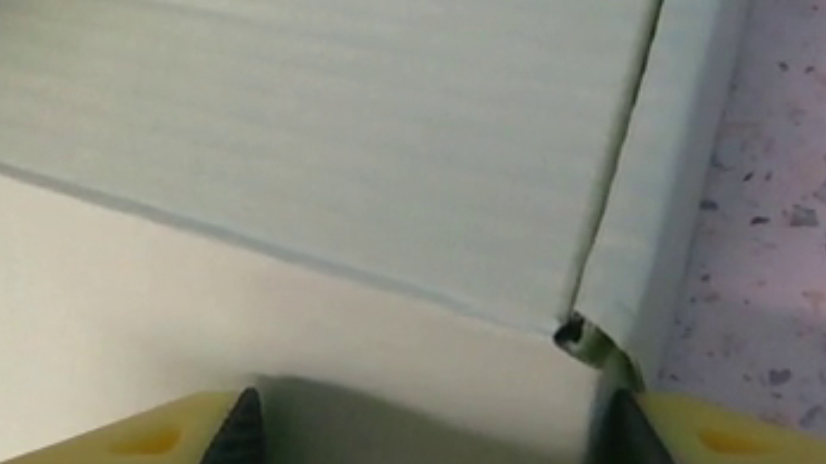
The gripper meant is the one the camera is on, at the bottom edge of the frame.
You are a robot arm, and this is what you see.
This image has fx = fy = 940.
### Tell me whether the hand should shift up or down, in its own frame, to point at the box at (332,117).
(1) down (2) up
2

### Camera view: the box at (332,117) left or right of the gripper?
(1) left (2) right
1

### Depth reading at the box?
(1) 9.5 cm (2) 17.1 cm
1

